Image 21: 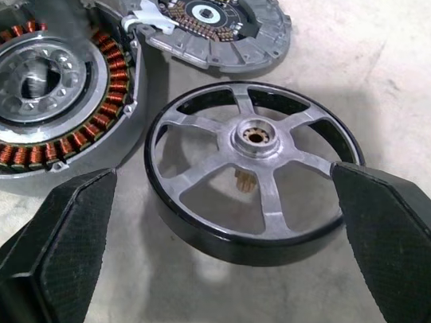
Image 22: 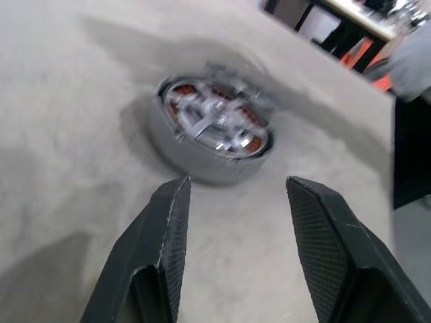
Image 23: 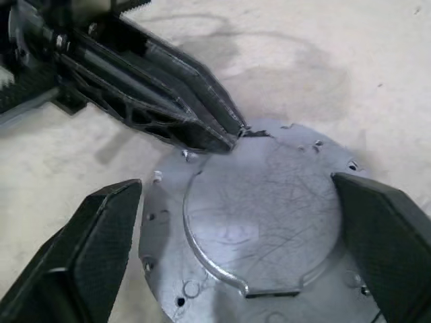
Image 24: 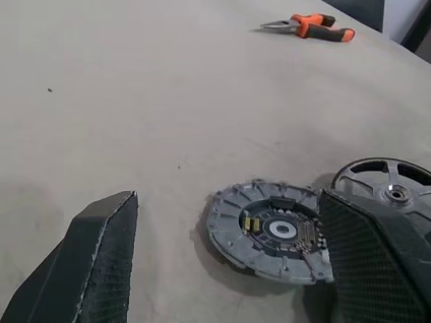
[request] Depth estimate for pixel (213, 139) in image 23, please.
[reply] 101 millimeters.
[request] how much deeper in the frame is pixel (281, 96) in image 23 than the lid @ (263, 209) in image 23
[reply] 76 millimeters.
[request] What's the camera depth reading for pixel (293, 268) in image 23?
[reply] 82 millimeters.
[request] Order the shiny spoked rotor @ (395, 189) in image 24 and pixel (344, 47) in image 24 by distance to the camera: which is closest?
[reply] The shiny spoked rotor @ (395, 189) in image 24.
